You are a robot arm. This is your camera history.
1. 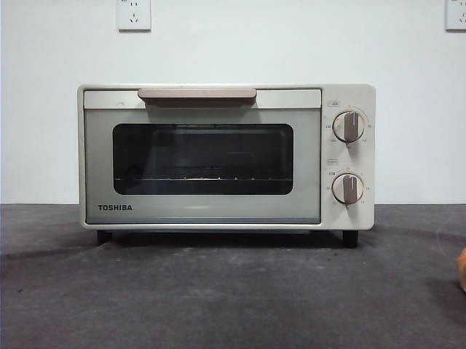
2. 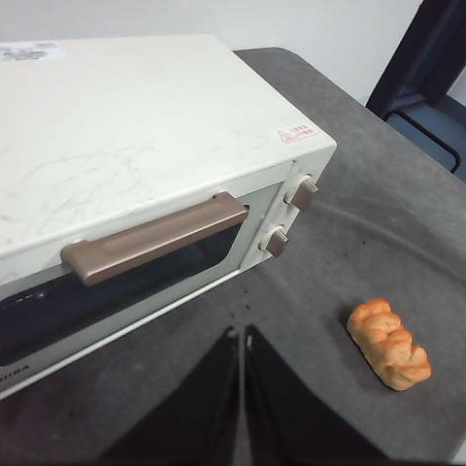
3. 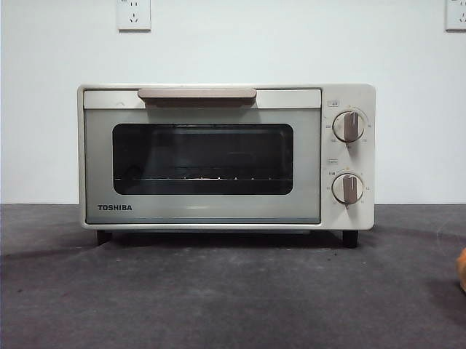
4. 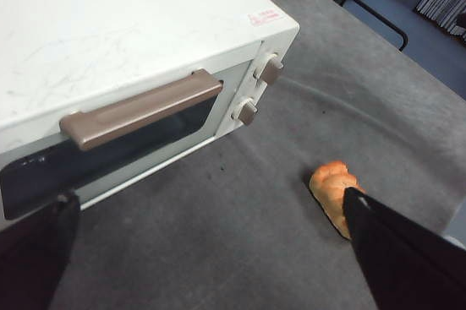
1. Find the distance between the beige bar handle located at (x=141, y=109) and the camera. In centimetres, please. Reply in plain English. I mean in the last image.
It's roughly 28.5 cm from the lens.
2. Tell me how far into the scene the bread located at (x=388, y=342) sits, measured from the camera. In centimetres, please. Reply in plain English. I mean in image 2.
49.7 cm from the camera.
